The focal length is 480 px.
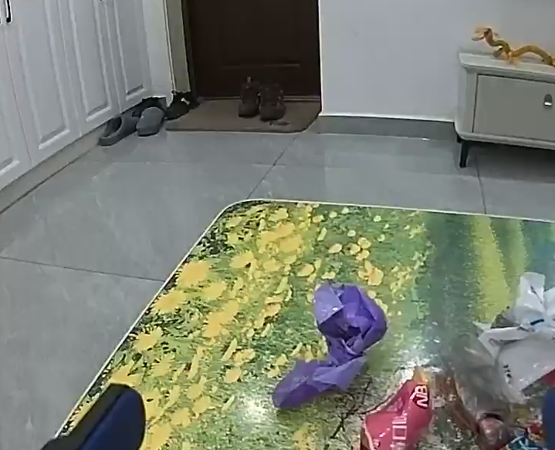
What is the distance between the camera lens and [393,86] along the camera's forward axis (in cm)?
196.7

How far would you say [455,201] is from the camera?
4.929ft

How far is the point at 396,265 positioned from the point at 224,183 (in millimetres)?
1400

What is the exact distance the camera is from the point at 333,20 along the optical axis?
191.4 cm

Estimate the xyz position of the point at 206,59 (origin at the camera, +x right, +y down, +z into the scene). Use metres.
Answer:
(-0.462, -1.028, 2.824)

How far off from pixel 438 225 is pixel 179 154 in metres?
1.78

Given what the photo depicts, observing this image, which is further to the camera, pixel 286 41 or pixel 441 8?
pixel 286 41

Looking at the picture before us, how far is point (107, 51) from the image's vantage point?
91.36 inches

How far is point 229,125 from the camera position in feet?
7.87

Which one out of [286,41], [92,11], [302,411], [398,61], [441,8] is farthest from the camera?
[286,41]

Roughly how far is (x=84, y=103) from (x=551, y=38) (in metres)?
2.18

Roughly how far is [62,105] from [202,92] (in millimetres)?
1065

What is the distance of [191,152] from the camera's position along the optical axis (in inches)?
83.61

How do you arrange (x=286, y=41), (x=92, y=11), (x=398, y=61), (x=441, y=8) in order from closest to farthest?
(x=441, y=8), (x=398, y=61), (x=92, y=11), (x=286, y=41)

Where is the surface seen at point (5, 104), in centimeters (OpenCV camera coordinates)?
(-115.4, -50.7, 171.0)

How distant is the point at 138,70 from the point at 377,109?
56.81 inches

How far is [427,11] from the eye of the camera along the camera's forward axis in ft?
5.75

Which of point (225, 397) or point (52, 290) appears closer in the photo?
point (225, 397)

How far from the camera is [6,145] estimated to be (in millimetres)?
1753

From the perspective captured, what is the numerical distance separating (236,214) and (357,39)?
163.3cm

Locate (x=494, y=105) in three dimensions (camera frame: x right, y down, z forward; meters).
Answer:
(0.786, -0.454, 1.581)

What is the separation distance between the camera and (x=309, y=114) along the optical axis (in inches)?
95.37
